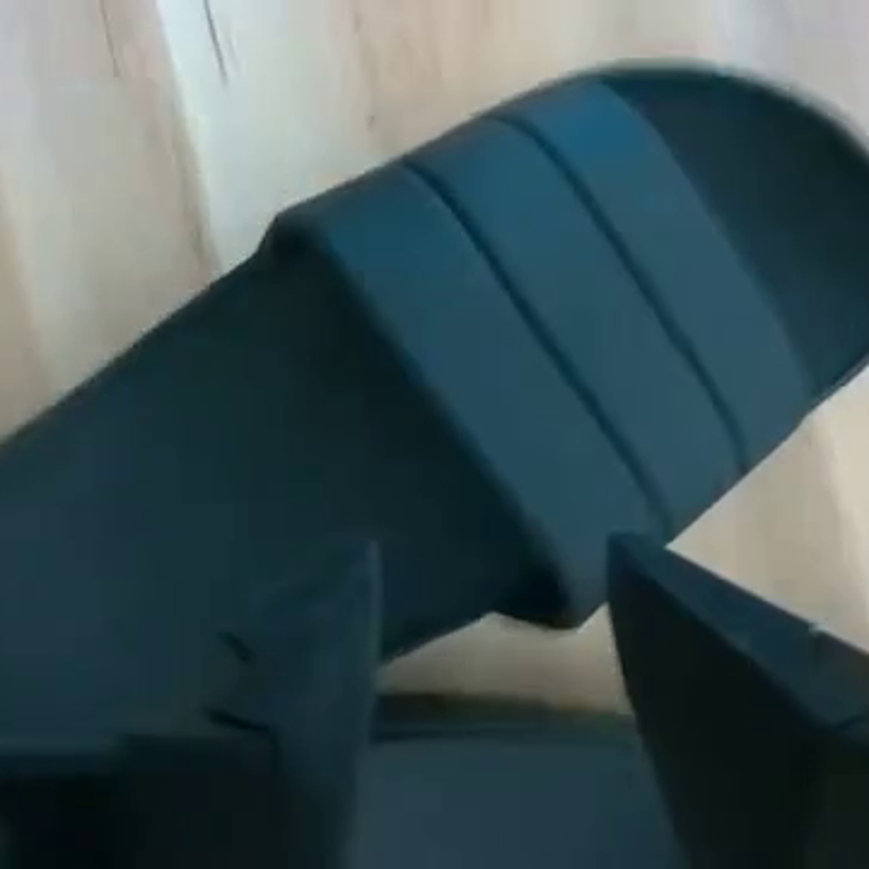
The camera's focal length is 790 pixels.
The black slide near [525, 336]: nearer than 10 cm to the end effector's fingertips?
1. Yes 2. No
1
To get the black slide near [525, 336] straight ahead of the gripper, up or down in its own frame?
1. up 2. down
1
